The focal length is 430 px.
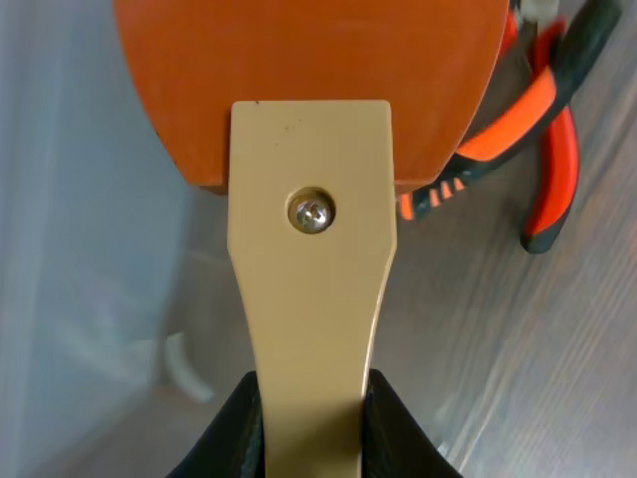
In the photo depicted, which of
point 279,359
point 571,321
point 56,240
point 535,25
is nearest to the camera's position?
point 279,359

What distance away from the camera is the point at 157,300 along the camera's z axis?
22.0cm

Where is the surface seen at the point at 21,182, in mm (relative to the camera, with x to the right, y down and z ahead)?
(-156, -30, 224)

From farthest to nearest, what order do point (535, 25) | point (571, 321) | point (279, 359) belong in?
point (571, 321)
point (535, 25)
point (279, 359)

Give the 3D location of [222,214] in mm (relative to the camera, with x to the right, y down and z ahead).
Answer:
(-45, -11, 201)

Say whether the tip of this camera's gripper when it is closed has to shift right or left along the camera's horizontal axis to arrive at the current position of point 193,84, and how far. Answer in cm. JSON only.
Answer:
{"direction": "left", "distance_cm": 2.2}

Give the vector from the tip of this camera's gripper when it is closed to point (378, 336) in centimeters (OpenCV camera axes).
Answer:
(2.9, 1.1, 10.3)

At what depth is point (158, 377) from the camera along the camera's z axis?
0.763 feet

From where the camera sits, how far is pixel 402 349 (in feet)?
0.647

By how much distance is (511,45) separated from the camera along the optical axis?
154 millimetres

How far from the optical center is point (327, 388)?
0.259ft

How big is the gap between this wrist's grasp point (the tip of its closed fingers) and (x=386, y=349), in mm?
110

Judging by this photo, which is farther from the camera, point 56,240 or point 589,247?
point 56,240

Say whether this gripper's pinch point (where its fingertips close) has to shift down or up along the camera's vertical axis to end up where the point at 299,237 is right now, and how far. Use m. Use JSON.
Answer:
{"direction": "up", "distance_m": 0.034}

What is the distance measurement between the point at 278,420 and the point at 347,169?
4.8 cm

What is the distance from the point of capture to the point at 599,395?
0.182 metres

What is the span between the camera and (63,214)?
0.731 ft

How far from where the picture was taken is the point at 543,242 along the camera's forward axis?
164 mm

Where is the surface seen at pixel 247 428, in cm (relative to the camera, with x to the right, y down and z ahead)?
(-1.2, 3.1, 7.0)

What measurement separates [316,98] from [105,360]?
0.219 m

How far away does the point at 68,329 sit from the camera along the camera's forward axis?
0.240 m

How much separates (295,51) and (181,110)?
0.024 meters

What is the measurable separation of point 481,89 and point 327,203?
0.036m

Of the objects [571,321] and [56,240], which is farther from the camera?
[56,240]

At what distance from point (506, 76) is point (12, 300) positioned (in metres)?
0.276

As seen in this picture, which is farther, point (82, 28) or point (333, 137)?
point (82, 28)

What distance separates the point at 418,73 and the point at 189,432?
0.745 feet
